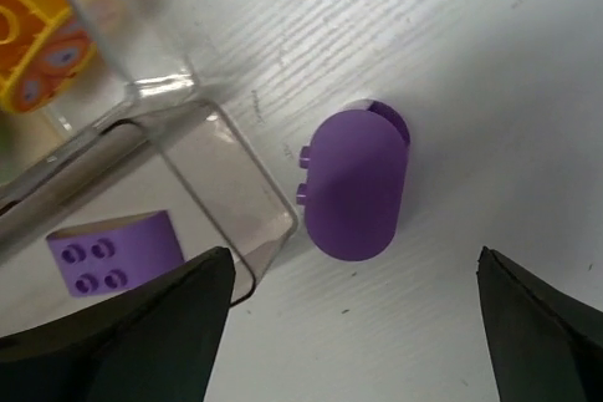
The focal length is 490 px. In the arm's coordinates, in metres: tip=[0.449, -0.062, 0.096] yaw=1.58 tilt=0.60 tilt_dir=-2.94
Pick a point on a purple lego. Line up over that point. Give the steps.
Purple lego: pixel (115, 255)
Where the gripper would land: (376, 212)
Error right in the picture ≈ -0.124 m
Error up in the picture ≈ -0.030 m
Picture right, in the arm's axes = (cos(yaw), sin(yaw)) = (cos(1.58), sin(1.58)) = (-0.009, 1.000)
Picture up, in the arm's axes = (-sin(yaw), cos(yaw)) = (-1.000, -0.009)
Move = error right * picture right + error up * picture up = -0.124 * (-0.009, 1.000) + (-0.030) * (-1.000, -0.009) = (0.031, -0.124) m
New position = tip + move = (0.449, -0.062) + (0.031, -0.124) = (0.480, -0.186) m
Length of the move = sqrt(0.031^2 + (-0.124)^2) = 0.128 m
Lined up before moving (within 0.02 m)? 0.128 >= 0.02, so no
